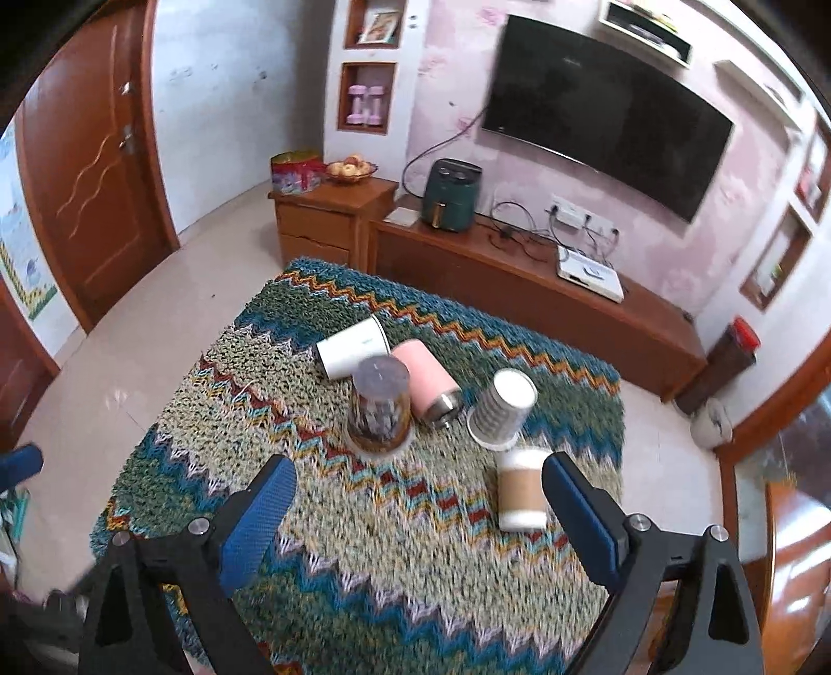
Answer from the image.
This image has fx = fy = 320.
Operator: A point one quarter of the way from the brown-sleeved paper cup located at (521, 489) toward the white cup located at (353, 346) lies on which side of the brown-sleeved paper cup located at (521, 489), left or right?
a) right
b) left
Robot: b)
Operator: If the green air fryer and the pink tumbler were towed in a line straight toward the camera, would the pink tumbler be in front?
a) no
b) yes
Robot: b)
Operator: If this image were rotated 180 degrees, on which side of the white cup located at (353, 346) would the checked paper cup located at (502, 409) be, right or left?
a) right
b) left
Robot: b)
